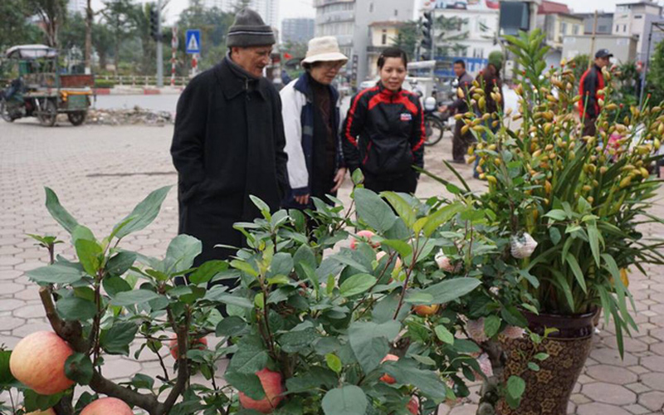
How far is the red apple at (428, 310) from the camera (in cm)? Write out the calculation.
Edges: (413, 310), (438, 309)
Real size ≈ 5.5 cm
Size in the image = √((438 - 413)² + (310 - 309)²) = 25 px
Focal length ≈ 700 px
Depth = focal length · real size / size in the image = 700 · 5.5 / 25 = 154.0 cm
